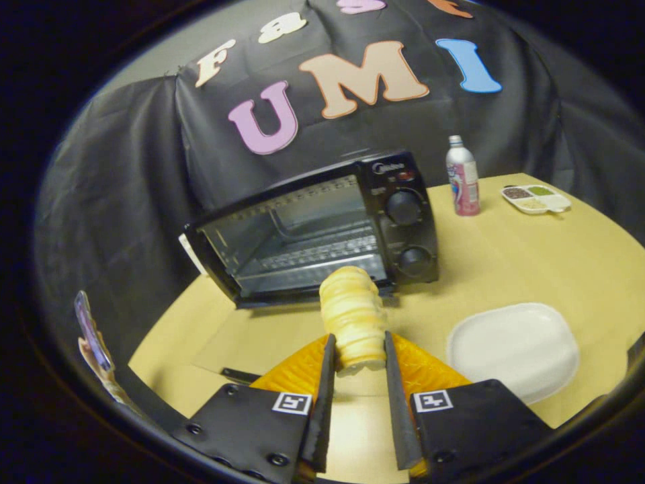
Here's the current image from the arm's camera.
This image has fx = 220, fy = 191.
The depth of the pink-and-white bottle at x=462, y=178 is 37.0 centimetres.
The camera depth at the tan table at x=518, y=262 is 22.6 centimetres.
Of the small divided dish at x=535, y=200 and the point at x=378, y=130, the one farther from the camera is the point at x=378, y=130.
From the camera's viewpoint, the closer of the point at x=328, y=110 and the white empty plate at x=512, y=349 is the white empty plate at x=512, y=349.
